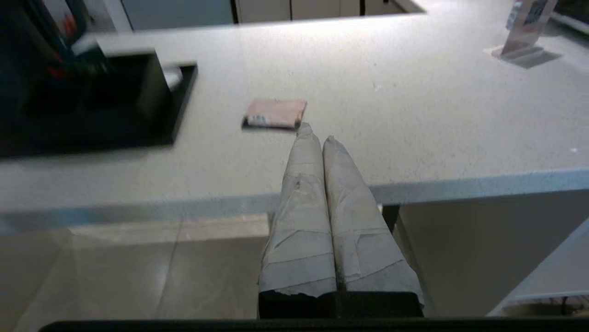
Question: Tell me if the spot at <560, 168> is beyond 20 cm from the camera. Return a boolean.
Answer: True

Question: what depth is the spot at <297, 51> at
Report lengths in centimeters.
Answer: 58.0 cm.

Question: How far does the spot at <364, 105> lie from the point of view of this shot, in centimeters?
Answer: 44.4 cm.

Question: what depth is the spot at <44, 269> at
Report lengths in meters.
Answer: 1.192 m.

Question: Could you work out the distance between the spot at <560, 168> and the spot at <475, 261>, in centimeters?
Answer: 49.5 cm.

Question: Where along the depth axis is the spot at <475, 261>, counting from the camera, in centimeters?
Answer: 75.9 cm.

